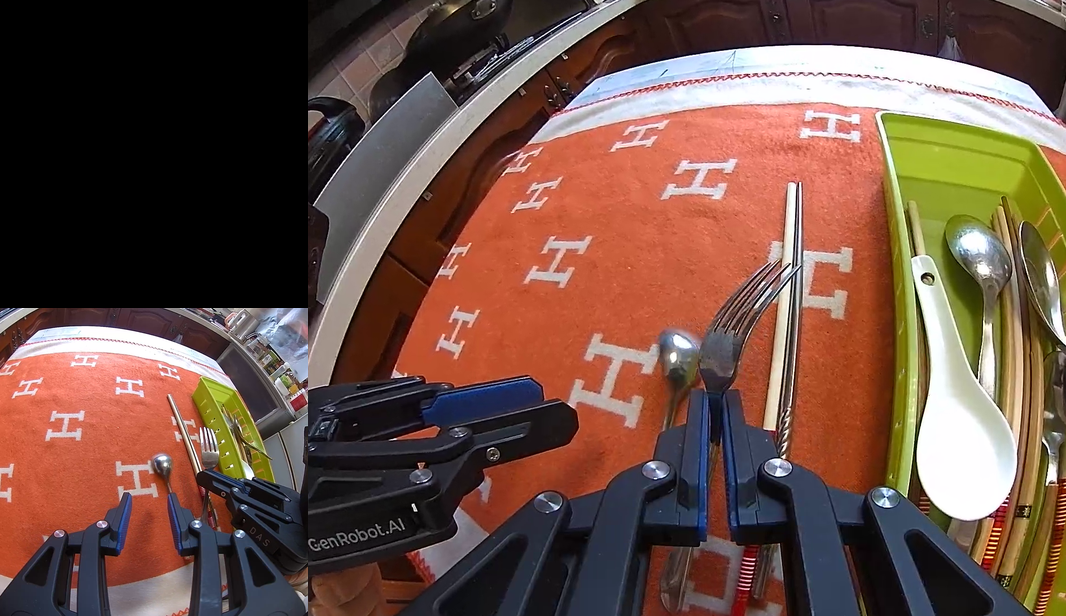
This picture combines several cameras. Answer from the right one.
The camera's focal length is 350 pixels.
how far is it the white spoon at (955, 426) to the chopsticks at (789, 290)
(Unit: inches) 4.1 in
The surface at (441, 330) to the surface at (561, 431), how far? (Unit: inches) 8.9 in
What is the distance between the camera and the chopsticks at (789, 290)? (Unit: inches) 6.6 in
